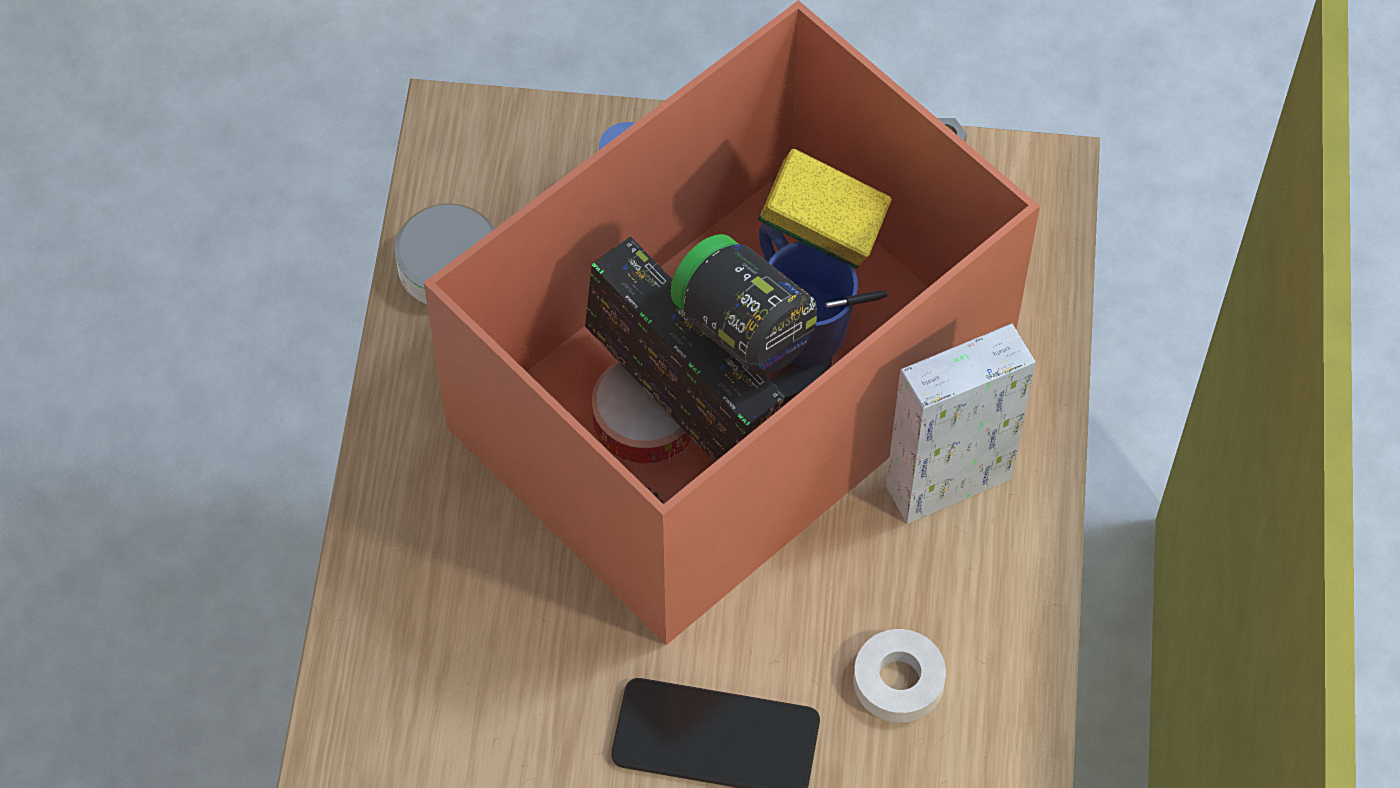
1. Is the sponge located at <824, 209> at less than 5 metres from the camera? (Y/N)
Y
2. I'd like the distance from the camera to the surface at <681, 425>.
In this image, the depth of the surface at <681, 425> is roughly 2.2 metres.
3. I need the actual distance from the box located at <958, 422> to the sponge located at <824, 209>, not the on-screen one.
Measured in 3D, the distance from the box located at <958, 422> to the sponge located at <824, 209> is 0.2 metres.
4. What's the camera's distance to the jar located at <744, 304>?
From where the picture was taken, the jar located at <744, 304> is about 2.1 metres away.
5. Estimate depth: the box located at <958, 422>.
The box located at <958, 422> appears at a camera distance of 2.1 metres.
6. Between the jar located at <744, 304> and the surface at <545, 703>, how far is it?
A straight line from the surface at <545, 703> to the jar located at <744, 304> would be 0.3 metres long.
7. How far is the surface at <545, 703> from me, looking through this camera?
The camera is separated from the surface at <545, 703> by 2.2 metres.
